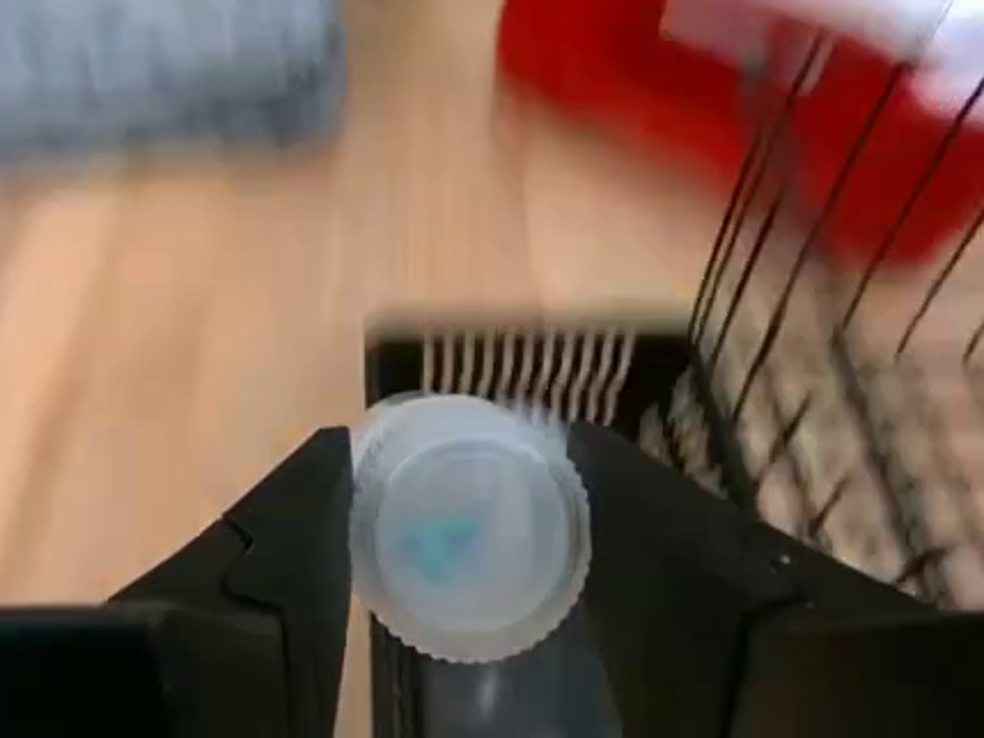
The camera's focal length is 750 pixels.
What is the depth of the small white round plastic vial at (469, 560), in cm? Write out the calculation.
Real size ~ 3.6 cm
Edges: (469, 397), (469, 661)
Apparent size = 661 - 397 = 264 px
Distance = focal length * real size / apparent size = 750 * 3.6 / 264 = 10.2 cm
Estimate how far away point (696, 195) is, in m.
0.364
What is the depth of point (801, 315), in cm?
32.3
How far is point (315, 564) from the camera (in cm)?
7.2
